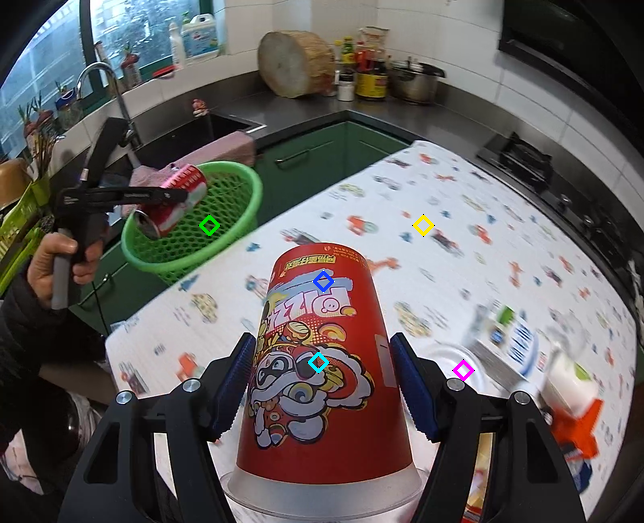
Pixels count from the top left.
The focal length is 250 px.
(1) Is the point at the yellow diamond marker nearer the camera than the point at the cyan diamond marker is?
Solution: No.
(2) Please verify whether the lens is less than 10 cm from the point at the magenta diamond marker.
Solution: No.
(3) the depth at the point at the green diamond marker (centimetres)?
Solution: Roughly 54.0 cm.
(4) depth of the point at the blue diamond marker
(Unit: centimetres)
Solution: Roughly 10.5 cm.
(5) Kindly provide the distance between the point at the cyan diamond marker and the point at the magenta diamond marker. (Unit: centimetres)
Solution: Roughly 22.1 cm.
